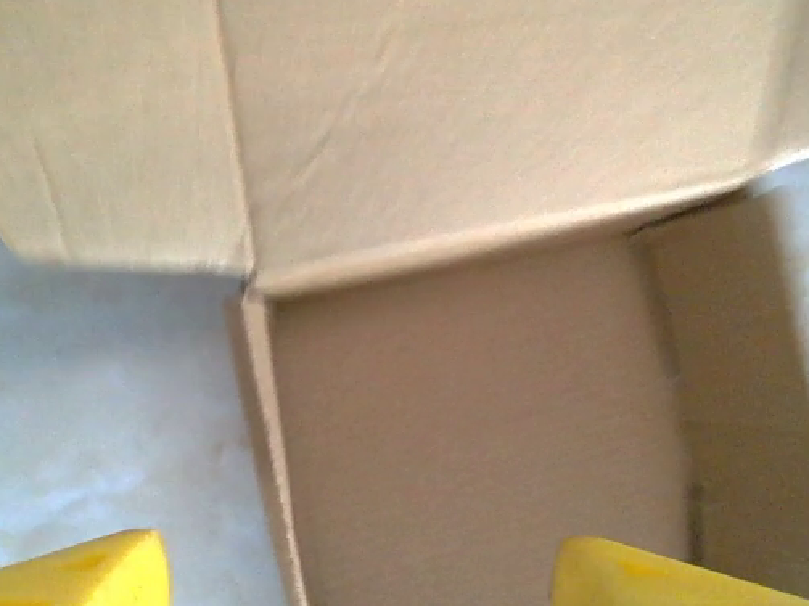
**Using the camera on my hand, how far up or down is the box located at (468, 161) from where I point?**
Target offset 4.4 centimeters up.

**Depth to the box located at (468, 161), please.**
Its depth is about 14.4 centimeters.

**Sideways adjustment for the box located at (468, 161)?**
Probably 2.4 centimeters right.

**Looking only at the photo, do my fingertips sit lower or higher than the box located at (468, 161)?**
In the photo, the fingertips appear lower than the box located at (468, 161).

